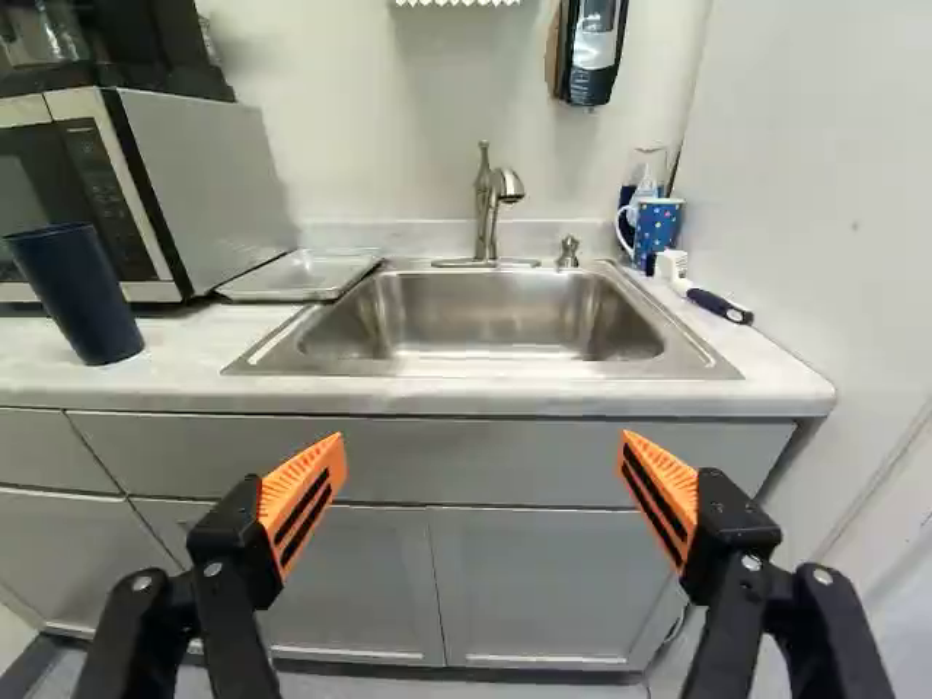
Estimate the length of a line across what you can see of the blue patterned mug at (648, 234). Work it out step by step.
Physical size ≈ 11.5 cm
Endpoints: (647, 257), (651, 199)
Size in the image = √((651 − 647)² + (257 − 199)²) = 58 px
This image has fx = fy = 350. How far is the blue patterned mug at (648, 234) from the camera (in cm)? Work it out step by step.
Depth = focal length × physical size ÷ size in the image = 350 × 11.5 ÷ 58 = 69.4 cm
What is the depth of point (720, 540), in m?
0.11
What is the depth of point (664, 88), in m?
0.73
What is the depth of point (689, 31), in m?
0.68
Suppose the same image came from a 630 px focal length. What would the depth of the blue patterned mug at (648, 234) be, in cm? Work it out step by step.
Depth = focal length × physical size ÷ size in the image = 630 × 11.5 ÷ 58 = 124.9 cm
